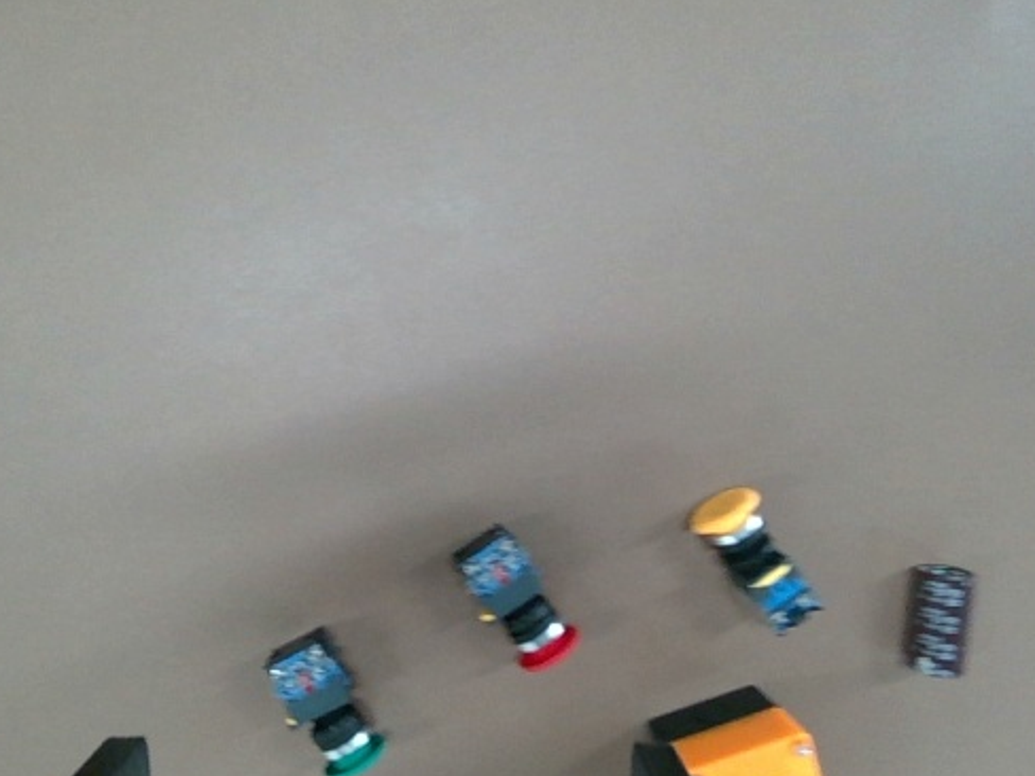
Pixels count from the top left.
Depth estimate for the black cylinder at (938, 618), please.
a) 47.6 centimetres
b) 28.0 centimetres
a
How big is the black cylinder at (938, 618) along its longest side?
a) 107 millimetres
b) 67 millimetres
b
